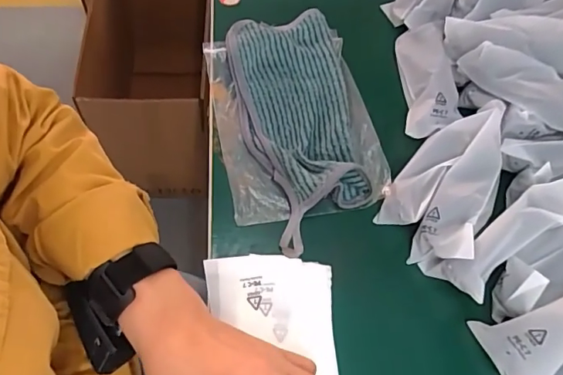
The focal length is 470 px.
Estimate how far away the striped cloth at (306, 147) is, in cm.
44.3
